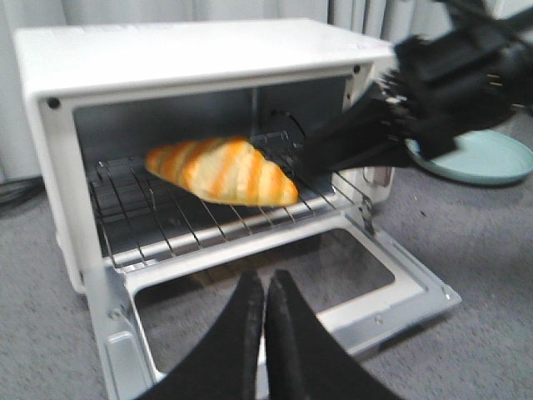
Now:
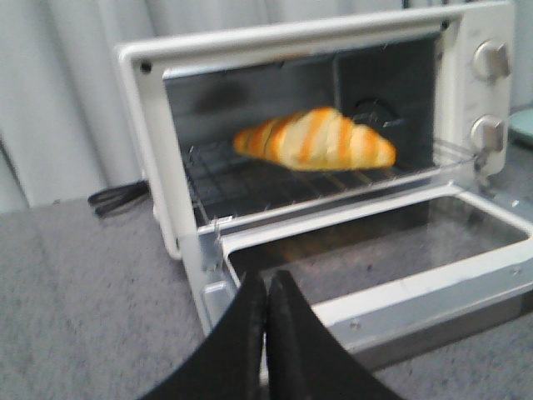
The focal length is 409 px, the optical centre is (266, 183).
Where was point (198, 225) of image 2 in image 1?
[104, 255]
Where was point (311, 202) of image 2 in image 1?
[217, 231]
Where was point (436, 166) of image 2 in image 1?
[333, 193]
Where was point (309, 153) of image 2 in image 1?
[220, 189]
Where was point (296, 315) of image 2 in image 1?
on the gripper
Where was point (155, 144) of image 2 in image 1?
[60, 185]
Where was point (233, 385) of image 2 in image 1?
on the gripper
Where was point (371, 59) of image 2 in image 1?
hidden
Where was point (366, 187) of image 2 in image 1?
[270, 215]
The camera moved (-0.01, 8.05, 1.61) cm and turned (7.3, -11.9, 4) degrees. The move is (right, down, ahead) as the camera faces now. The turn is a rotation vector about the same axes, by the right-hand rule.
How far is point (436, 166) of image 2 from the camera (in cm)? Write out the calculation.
Same point in image 1: (333, 193)
Lens distortion: small
With the camera's turn undone = (333, 193) rotated by (-7.3, 11.9, -4) degrees = (428, 240)
Shift in y = 240 - 166 = 74 px
Pixels from centre = 240 - 183 = 57 px
Depth = (focal length * move down - pixels from centre * move ahead) / shift = (409 * 8.05 - 57 * 1.61) / 74 = (3292.45 - 91.77) / 74 = 3200.68 / 74 = 43.3 cm
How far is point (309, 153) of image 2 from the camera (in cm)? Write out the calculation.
Same point in image 1: (220, 189)
Lens distortion: small
With the camera's turn undone = (220, 189) rotated by (-7.3, 11.9, -4) degrees = (308, 242)
Shift in y = 242 - 153 = 89 px
Pixels from centre = 242 - 183 = 59 px
Depth = (focal length * move down - pixels from centre * move ahead) / shift = (409 * 8.05 - 59 * 1.61) / 89 = (3292.45 - 94.99) / 89 = 3197.46 / 89 = 35.9 cm
